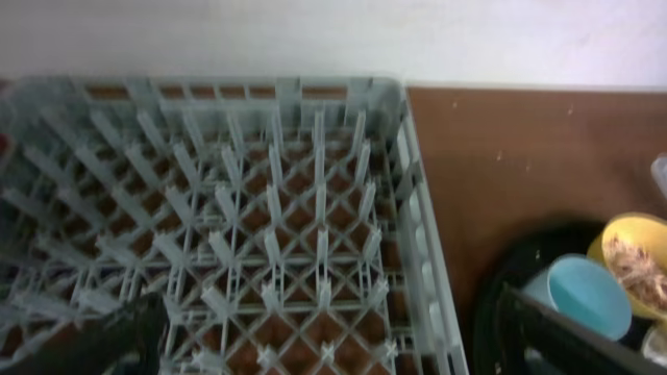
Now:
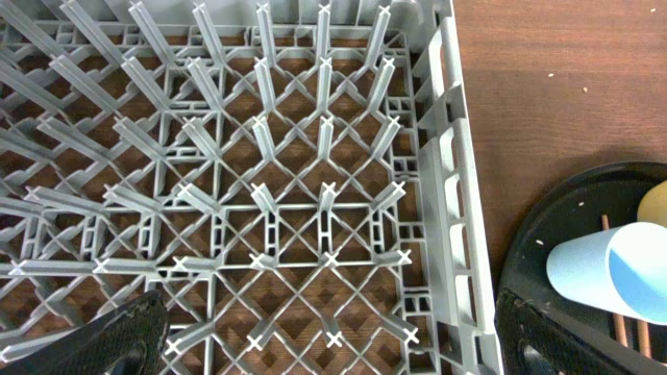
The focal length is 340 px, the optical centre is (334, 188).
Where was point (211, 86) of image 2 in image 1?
[235, 167]
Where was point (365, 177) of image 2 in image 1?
[354, 237]
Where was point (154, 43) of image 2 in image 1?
[195, 140]
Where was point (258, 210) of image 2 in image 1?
[267, 264]
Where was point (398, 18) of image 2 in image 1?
[375, 121]
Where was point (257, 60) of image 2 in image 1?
[271, 148]
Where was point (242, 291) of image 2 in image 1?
[251, 331]
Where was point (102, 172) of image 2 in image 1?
[144, 235]
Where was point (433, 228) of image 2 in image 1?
[411, 275]
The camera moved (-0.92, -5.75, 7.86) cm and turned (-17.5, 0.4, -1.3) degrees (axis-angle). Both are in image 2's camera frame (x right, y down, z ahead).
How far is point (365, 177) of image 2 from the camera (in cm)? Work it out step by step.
Match in image 1: (354, 237)
Lens distortion: small
With the camera's turn undone = (354, 237) rotated by (17.5, -0.4, 1.3) degrees = (352, 133)
Shift in y = 133 - 177 = -44 px
Pixels from centre = 133 - 188 = -55 px
Depth = (focal length * move down - pixels from centre * move ahead) / shift = (340 * (-5.75) - (-55) * 7.86) / (-44) = (-1955 - (-432.3)) / (-44) = -1522.7 / (-44) = 34.6 cm
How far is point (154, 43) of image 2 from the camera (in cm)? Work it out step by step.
Match in image 1: (195, 140)
Lens distortion: small
With the camera's turn undone = (195, 140) rotated by (17.5, -0.4, 1.3) degrees = (181, 22)
Shift in x = 181 - 154 = 27 px
Pixels from centre = 181 - 334 = -153 px
Depth = (focal length * move right - pixels from centre * move ahead) / shift = (340 * (-0.92) - (-153) * 7.86) / 27 = (-312.8 - (-1202.58)) / 27 = 889.78 / 27 = 33.0 cm
